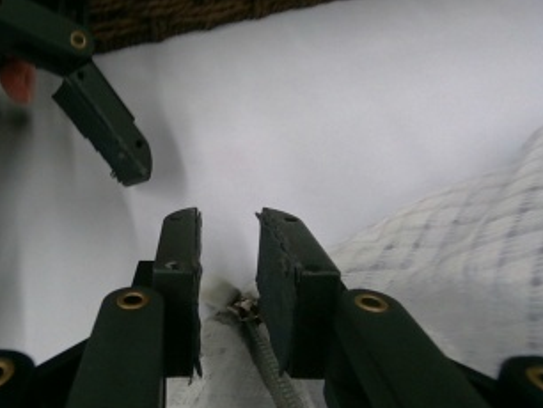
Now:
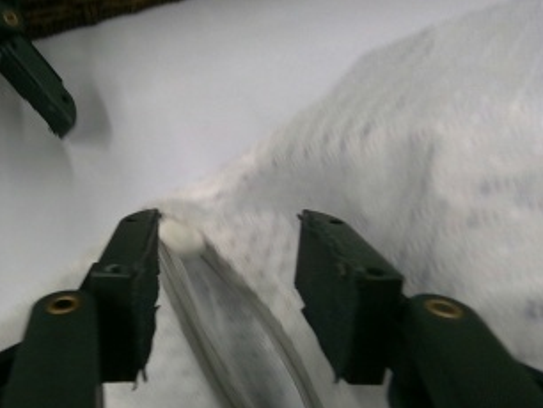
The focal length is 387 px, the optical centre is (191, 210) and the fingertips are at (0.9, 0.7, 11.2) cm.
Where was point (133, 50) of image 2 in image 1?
[207, 74]
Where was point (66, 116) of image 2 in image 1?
[139, 166]
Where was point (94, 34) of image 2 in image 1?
[161, 52]
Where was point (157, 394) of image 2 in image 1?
out of view
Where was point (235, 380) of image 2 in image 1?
out of view
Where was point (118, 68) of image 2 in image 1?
[190, 97]
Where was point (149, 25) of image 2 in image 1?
[226, 45]
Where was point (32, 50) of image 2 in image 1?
[101, 81]
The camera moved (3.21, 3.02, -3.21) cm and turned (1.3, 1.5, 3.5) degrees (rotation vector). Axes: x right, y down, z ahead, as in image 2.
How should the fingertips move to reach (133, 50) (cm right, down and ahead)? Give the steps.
Same point in image 1: (207, 74)
Lens distortion: small
With the camera's turn undone = (207, 74) rotated by (-1.3, -1.5, -3.5) degrees = (189, 83)
Disparity in x = 189 − 133 = 56 px
Pixels from centre = 189 − 191 = -2 px
Depth = (focal length × move right − pixels from centre × move ahead) ÷ disparity = (387 × 3.21 − (-2) × (-3.21)) ÷ 56 = (1242.27 − 6.42) ÷ 56 = 1235.85 ÷ 56 = 22.1 cm
Right of the camera = (x − centre x) × depth ÷ focal length = (133 − 191) × 22.1 ÷ 387 = -3.3 cm
Down from the camera = (y − centre y) × depth ÷ focal length = (50 − 210) × 22.1 ÷ 387 = -9.1 cm
From the fingertips = (right, down, depth) − fingertips = (-3.3, -9.1, 22.1) − (0.9, 0.7, 11.2) = (-4.2, -9.8, 10.9) cm
Would the fingertips close on that exact spot? no
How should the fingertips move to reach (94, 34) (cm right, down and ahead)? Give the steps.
Same point in image 1: (161, 52)
Lens distortion: small
With the camera's turn undone = (161, 52) rotated by (-1.3, -1.5, -3.5) degrees = (142, 64)
Disparity in x = 142 − 94 = 48 px
Pixels from centre = 142 − 191 = -49 px
Depth = (focal length × move right − pixels from centre × move ahead) ÷ disparity = (387 × 3.21 − (-49) × (-3.21)) ÷ 48 = (1242.27 − 157.29) ÷ 48 = 1084.98 ÷ 48 = 22.6 cm
Right of the camera = (x − centre x) × depth ÷ focal length = (94 − 191) × 22.6 ÷ 387 = -5.7 cm
Down from the camera = (y − centre y) × depth ÷ focal length = (34 − 210) × 22.6 ÷ 387 = -10.3 cm
From the fingertips = (right, down, depth) − fingertips = (-5.7, -10.3, 22.6) − (0.9, 0.7, 11.2) = (-6.6, -11.0, 11.4) cm
Would the fingertips close on that exact spot? no
